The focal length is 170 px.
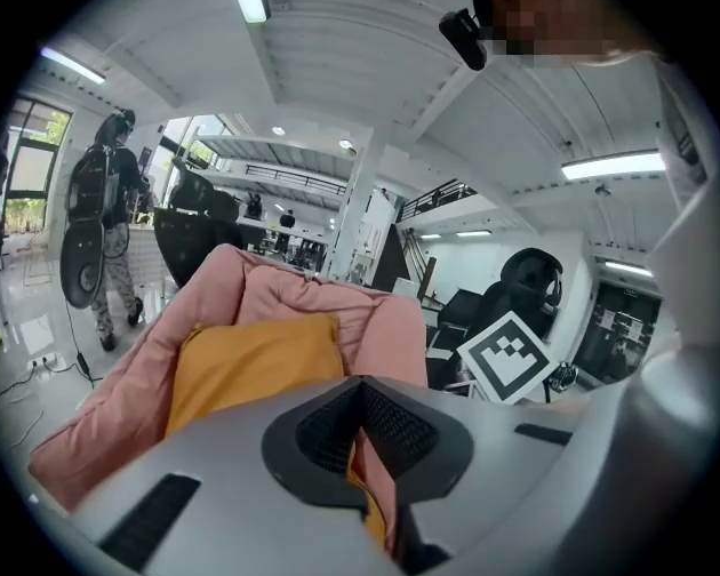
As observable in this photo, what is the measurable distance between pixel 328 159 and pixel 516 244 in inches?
170.66

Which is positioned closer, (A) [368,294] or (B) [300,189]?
(A) [368,294]

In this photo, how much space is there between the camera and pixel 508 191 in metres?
2.263

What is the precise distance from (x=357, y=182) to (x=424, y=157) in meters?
1.102

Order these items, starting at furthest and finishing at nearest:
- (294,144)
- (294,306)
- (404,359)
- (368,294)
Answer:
(294,144)
(368,294)
(294,306)
(404,359)

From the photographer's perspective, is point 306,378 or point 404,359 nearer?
point 306,378

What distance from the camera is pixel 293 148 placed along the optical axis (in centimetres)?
142.1

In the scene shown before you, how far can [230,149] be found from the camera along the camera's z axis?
1.478 m

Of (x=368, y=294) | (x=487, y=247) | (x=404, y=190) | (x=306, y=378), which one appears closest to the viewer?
(x=306, y=378)

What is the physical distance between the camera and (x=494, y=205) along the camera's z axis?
2713 mm

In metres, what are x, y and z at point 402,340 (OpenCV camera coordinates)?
(0.105, 0.128, 0.407)

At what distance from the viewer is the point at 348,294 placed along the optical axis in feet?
1.560

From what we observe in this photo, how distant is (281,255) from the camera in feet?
7.383

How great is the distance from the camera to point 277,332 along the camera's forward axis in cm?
33.3

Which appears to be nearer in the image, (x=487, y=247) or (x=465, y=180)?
(x=465, y=180)

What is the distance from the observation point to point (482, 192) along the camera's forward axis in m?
2.281

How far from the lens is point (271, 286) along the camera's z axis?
436 mm

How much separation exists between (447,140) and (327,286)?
2.798 meters

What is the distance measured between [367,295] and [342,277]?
5.344 ft

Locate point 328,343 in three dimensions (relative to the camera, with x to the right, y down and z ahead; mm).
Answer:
(-64, 114, 341)

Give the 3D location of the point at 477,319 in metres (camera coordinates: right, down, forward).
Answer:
(0.364, 0.097, 0.473)

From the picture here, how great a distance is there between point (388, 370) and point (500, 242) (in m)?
4.966

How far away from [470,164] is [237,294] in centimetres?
330.4
